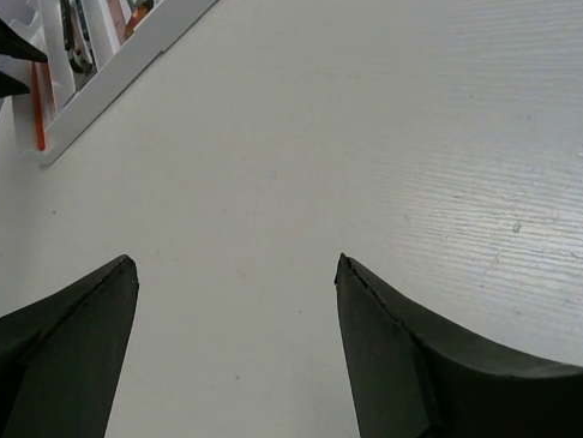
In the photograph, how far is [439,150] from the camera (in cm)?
31.7

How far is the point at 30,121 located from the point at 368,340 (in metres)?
0.638

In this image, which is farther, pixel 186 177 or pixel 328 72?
pixel 186 177

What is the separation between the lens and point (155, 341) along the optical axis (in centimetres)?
40.6

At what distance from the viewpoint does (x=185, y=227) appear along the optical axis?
1.382 ft

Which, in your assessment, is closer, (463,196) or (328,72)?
(463,196)

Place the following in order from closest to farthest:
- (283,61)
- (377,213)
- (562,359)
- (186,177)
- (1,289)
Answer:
(562,359) < (377,213) < (283,61) < (186,177) < (1,289)

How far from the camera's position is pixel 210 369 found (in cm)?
36.8

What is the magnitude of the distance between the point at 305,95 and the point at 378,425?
0.319m

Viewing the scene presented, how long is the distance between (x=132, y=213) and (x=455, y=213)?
12.21 inches

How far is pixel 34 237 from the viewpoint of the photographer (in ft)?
1.819

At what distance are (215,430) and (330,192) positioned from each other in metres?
0.199

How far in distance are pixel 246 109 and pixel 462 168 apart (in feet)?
0.645

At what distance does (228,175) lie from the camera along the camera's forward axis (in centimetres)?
40.9

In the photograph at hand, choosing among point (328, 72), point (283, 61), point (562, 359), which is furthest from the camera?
point (283, 61)

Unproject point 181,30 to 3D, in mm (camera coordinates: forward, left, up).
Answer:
(488, 116, 200)

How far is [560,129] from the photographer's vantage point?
28.2 centimetres

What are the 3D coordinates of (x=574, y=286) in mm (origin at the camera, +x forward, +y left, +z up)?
(260, -150, -36)

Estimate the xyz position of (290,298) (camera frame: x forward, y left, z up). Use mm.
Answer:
(347, 1, -58)

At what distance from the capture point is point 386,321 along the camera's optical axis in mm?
96

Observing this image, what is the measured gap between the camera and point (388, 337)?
9.5 centimetres

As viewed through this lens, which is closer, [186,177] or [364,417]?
[364,417]

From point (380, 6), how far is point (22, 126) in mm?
481
